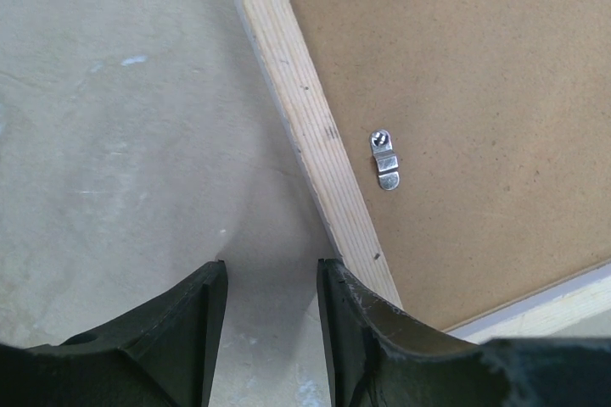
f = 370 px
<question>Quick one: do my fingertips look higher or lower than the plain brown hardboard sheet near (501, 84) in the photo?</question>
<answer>Lower.</answer>
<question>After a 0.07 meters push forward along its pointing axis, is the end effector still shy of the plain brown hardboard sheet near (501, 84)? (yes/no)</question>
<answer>No.</answer>
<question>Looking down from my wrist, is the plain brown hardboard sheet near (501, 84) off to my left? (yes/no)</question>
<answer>No.</answer>
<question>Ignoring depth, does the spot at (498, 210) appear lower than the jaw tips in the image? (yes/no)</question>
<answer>No.</answer>
